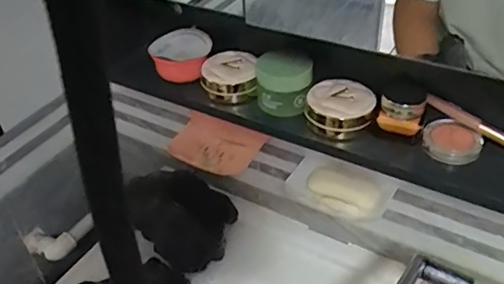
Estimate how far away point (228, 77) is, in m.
0.623
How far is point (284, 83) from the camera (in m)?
0.564
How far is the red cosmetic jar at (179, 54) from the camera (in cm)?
68.0
